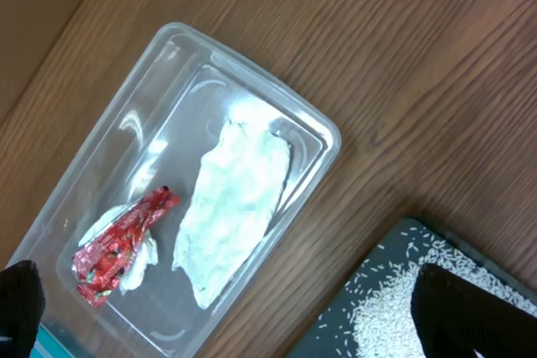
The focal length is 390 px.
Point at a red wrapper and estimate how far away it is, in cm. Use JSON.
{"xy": [103, 260], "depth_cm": 40.1}
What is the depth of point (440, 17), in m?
0.373
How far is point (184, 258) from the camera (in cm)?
40.9
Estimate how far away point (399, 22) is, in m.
0.383
